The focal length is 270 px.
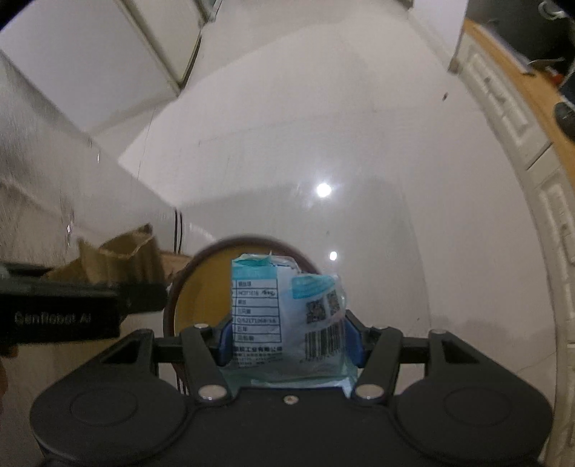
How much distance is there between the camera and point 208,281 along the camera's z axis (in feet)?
1.387

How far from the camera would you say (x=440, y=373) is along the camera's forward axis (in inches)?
2.34

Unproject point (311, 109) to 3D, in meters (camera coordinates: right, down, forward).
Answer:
(0.053, -0.429, 0.743)

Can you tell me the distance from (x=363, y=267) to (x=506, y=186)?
508 millimetres

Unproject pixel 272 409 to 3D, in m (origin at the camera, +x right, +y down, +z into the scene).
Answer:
(-0.005, 0.035, 0.051)

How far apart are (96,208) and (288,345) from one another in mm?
447

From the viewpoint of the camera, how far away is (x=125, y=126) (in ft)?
2.963

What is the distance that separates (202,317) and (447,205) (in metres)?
0.617

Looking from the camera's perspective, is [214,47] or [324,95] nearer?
[324,95]

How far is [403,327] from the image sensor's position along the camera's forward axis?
0.543 meters

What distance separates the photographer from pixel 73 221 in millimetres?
313

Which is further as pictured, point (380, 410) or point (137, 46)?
point (137, 46)

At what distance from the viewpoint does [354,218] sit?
0.628 m

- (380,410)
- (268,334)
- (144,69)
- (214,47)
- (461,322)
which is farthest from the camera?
(214,47)

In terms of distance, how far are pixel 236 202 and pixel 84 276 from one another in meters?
0.571

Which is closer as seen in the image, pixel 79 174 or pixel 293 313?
pixel 293 313

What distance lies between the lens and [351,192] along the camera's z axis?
0.647 meters

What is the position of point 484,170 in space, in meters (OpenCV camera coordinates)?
(0.548, -0.228, 0.602)

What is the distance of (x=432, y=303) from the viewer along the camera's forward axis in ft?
1.785

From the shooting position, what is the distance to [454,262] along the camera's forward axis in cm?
55.9

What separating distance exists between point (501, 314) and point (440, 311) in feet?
0.593

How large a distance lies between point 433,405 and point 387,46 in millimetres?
1181

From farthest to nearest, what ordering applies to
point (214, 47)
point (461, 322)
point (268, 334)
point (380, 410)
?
point (214, 47)
point (461, 322)
point (268, 334)
point (380, 410)
